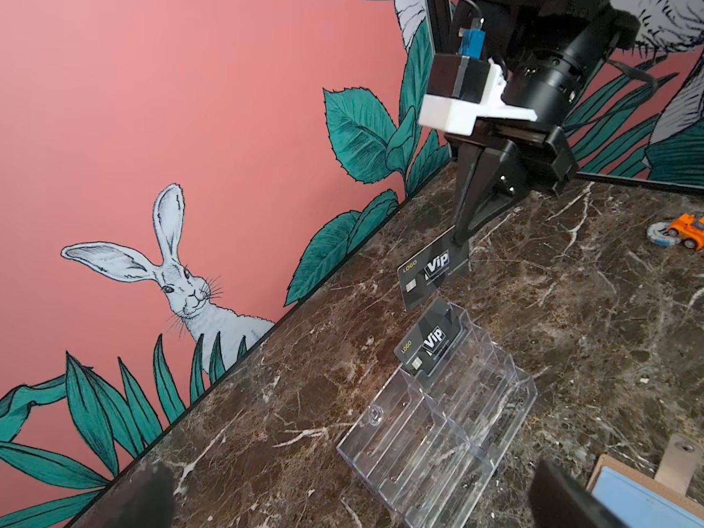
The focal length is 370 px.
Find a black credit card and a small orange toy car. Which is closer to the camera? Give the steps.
Black credit card: at (443, 256), depth ~ 34.4 cm
Small orange toy car: at (696, 231), depth ~ 46.7 cm
Compare the depths: 34.4 < 46.7
Closer to the camera: black credit card
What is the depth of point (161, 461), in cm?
53.9
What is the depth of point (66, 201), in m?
0.450
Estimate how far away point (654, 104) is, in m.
0.574
